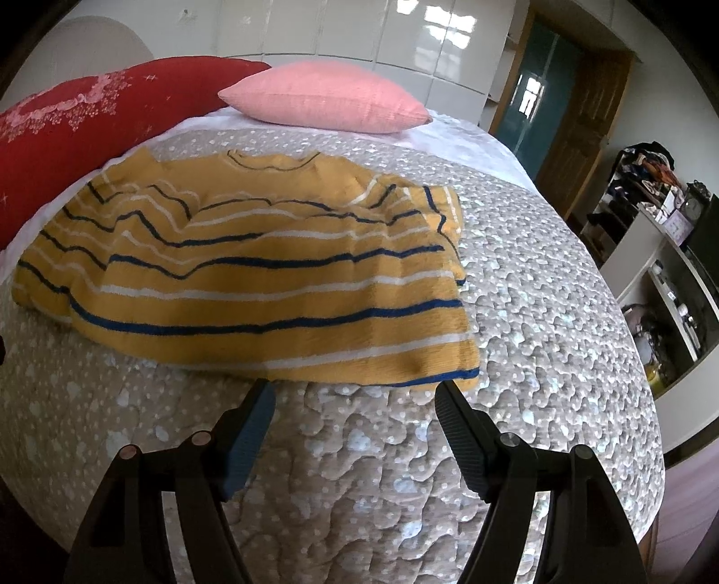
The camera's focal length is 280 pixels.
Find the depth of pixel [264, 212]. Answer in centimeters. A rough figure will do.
18 cm.
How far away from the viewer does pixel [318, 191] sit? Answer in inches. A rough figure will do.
9 in.
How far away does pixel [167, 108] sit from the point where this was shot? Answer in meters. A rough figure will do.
0.37 m.
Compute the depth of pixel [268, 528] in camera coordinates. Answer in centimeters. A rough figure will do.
9 cm.
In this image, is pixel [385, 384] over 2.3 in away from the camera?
Yes.
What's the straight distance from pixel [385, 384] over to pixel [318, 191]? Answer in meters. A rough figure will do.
0.18 m.
